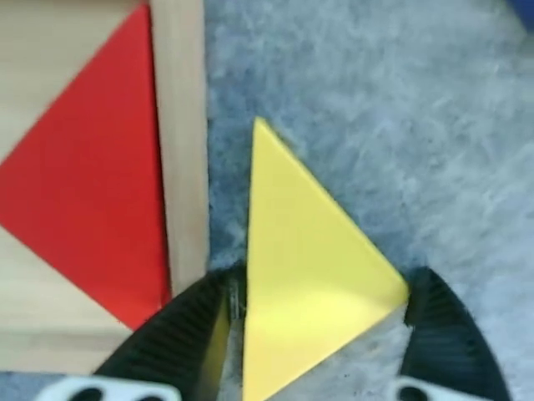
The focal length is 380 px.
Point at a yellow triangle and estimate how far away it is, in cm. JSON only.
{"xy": [321, 283], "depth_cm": 11.0}
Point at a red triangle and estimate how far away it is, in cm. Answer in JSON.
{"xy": [82, 196], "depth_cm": 9.8}
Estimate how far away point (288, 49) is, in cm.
9.3
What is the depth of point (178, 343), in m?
0.09
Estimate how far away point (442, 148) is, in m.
0.10
